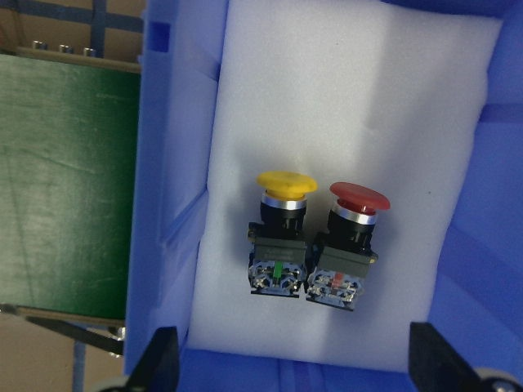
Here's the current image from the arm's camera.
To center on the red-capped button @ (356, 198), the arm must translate right.
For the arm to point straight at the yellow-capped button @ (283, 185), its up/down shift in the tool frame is 0.06 metres up.
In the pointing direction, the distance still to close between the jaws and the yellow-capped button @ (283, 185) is 0.08 metres.
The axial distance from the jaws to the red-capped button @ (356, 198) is 0.07 metres.
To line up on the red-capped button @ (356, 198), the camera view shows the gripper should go up.
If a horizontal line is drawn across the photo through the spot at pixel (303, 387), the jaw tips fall above it.
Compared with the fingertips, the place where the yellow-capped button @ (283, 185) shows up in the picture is higher.
